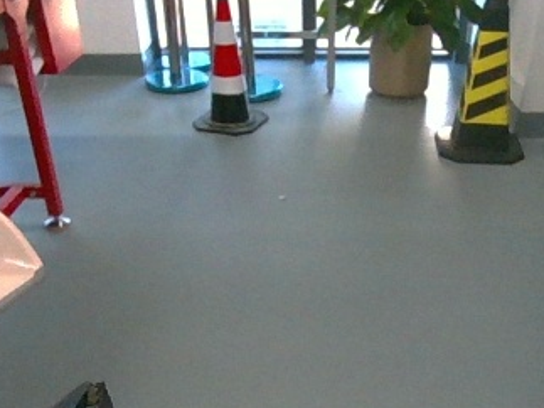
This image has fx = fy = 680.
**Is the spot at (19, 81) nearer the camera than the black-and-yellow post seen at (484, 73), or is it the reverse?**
The spot at (19, 81), by the look of it.

